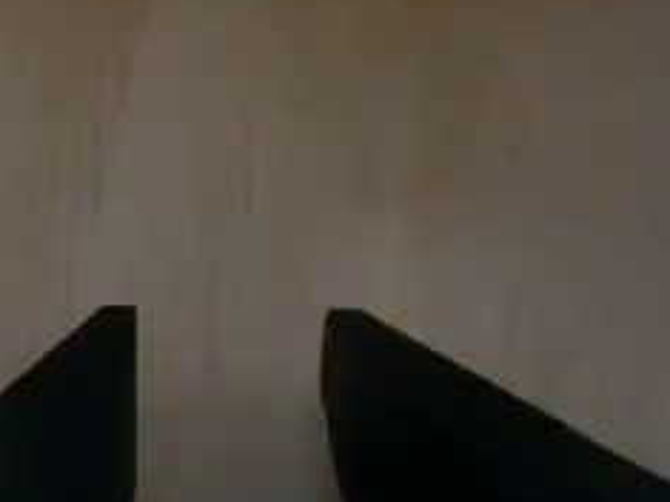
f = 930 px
What distance separates pixel column 249, row 89 from the camera? It's about 0.149 meters away.
Can you tell if pixel column 303, row 195 is more than 0.07 meters away from the camera? Write 1 for yes and 0 for no. 1
So how far away from us is pixel column 320, row 323 in this picture? 0.132 meters, roughly.
Would you say pixel column 329, row 195 or pixel column 537, row 415 is farther from the camera? I'd go with pixel column 329, row 195.
Straight-line distance, pixel column 537, row 415 to pixel column 634, row 337? I get 0.055 meters.
Does pixel column 24, row 223 lie beyond 0.3 meters of the camera? Write 1 for yes and 0 for no. 0
Pixel column 634, row 337 is how far from the camera? 0.133 meters from the camera.
Please determine how far apart pixel column 303, row 195 and pixel column 329, row 195 are. I'd say 0.004 meters.
